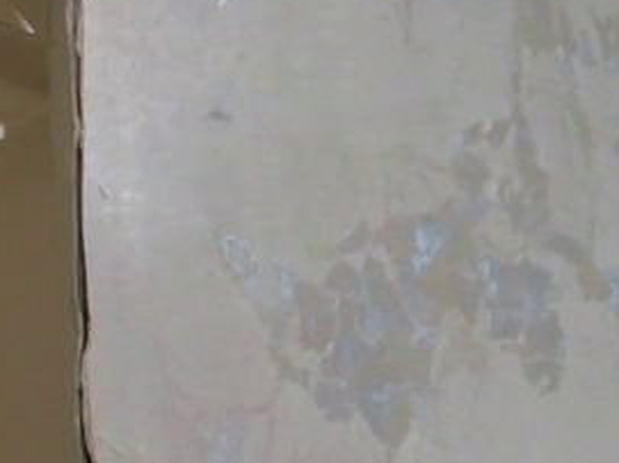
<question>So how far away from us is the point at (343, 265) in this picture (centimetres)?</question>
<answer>approx. 44.0 cm</answer>
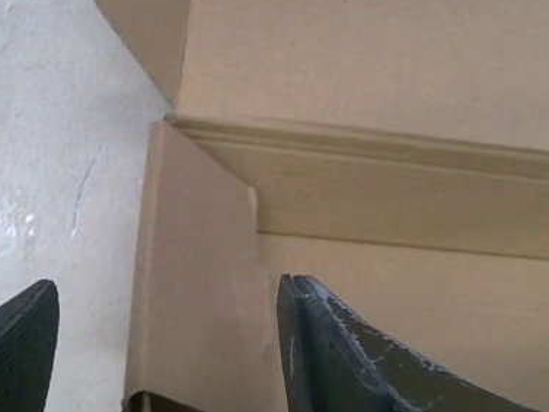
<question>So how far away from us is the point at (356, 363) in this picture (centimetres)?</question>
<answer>approx. 9.5 cm</answer>
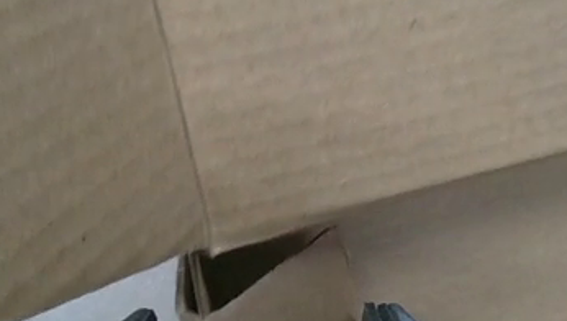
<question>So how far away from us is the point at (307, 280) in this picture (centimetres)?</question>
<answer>approx. 13.8 cm</answer>
